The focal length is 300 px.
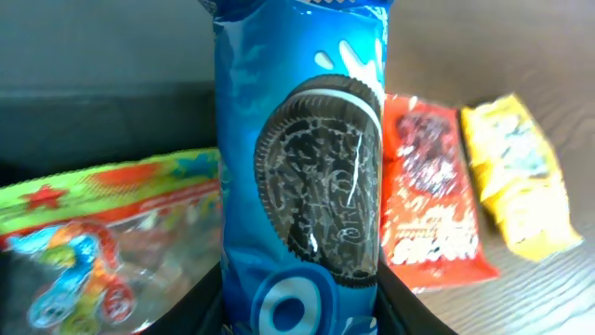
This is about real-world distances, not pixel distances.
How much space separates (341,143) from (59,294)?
6.96 inches

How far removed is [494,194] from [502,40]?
0.24m

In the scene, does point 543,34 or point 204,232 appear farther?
point 543,34

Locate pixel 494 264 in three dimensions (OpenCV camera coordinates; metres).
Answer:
(0.187, 0.093, 0.288)

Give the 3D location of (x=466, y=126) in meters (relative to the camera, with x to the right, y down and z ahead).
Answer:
(0.166, -0.041, 0.299)

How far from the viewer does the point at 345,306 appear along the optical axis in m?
0.06

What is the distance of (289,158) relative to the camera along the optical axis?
6.1 centimetres

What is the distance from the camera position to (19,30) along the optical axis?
0.15m

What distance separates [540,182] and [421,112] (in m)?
0.15

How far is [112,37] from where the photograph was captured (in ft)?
0.54

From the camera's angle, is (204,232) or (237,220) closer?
(237,220)

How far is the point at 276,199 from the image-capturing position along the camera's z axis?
0.203 ft

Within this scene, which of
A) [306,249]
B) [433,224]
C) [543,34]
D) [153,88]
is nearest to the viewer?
[306,249]

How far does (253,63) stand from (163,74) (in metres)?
0.11

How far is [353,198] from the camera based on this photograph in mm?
64

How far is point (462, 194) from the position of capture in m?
0.27

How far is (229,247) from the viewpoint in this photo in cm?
6.7

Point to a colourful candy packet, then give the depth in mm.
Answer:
(102,223), 168 mm
